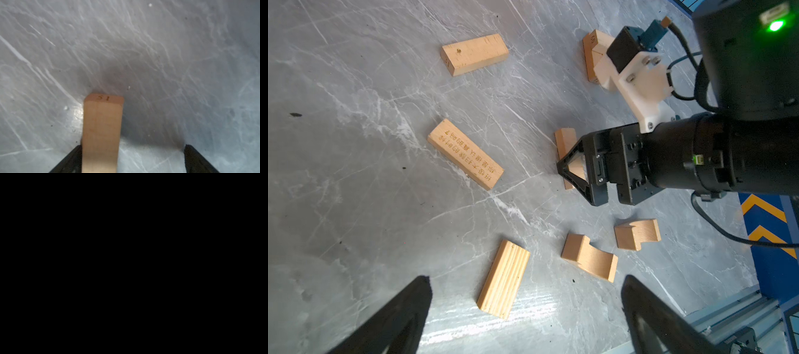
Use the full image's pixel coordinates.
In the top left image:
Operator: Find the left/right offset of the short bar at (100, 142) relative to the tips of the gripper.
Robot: 0.021 m to the left, roughly.
